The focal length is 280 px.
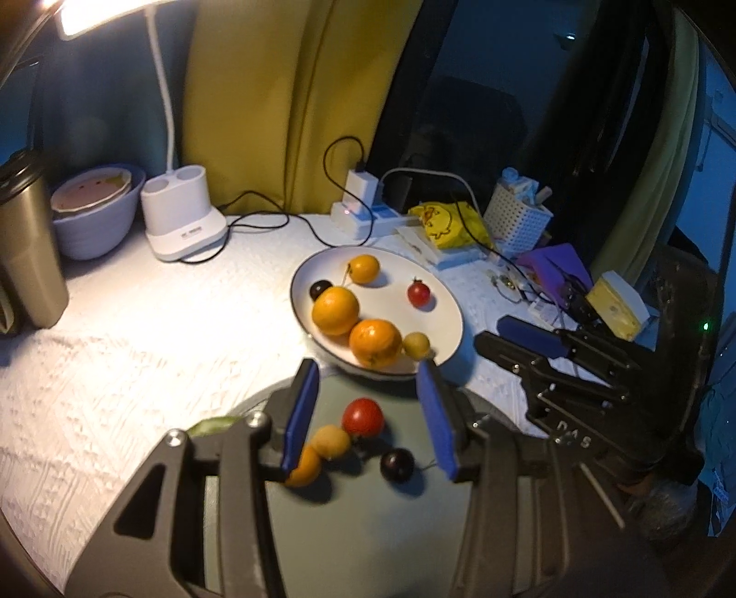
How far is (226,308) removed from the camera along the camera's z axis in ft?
0.814

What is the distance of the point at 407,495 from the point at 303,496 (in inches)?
2.90

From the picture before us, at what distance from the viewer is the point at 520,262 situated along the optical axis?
440 mm

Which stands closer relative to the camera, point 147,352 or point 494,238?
point 147,352

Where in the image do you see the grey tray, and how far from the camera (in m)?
(368, 529), 0.141 m

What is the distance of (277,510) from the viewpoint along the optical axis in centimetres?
13.6

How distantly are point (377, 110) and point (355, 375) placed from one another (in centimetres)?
32.0

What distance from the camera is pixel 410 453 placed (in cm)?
17.1

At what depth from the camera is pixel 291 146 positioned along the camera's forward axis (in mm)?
333

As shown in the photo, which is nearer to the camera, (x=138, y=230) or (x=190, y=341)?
(x=190, y=341)

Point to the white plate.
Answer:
[453,318]

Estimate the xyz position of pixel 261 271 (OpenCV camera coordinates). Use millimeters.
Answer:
(-117, -28, 300)

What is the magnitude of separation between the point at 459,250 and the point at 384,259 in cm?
14.3

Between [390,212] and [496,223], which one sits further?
[496,223]

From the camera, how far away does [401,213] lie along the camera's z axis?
0.439m

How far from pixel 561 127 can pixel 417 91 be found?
26.54 inches

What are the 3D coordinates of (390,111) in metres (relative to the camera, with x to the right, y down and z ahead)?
(0.039, -0.302, 0.386)

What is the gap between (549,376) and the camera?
0.126 meters

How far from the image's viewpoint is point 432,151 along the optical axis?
0.510 meters
